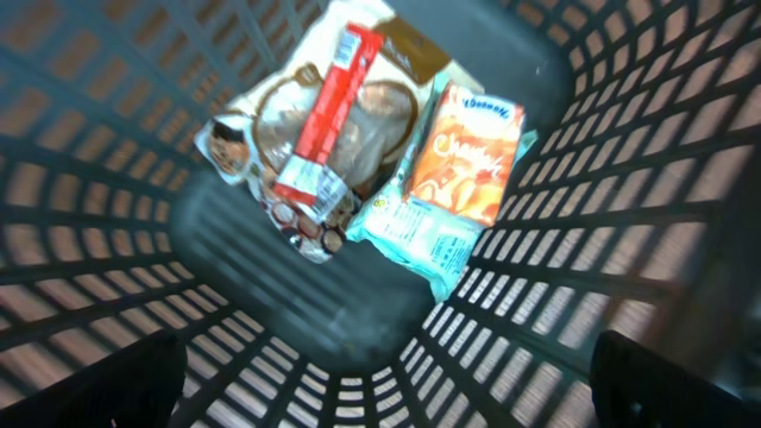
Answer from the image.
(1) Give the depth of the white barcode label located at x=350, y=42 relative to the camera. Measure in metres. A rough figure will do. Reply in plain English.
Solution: From the lens, the white barcode label located at x=350, y=42 is about 0.32 metres away.
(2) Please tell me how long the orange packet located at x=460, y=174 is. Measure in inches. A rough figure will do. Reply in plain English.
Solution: End to end, the orange packet located at x=460, y=174 spans about 3 inches.
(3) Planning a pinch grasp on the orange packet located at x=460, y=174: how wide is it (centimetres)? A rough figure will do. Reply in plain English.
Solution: The estimated width of the orange packet located at x=460, y=174 is 5 centimetres.
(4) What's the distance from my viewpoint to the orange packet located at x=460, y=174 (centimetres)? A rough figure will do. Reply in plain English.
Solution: The distance from the camera to the orange packet located at x=460, y=174 is 22 centimetres.
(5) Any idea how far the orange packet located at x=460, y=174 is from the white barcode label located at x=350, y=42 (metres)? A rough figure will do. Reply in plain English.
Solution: As the crow flies, the orange packet located at x=460, y=174 to the white barcode label located at x=350, y=42 is 0.17 metres.
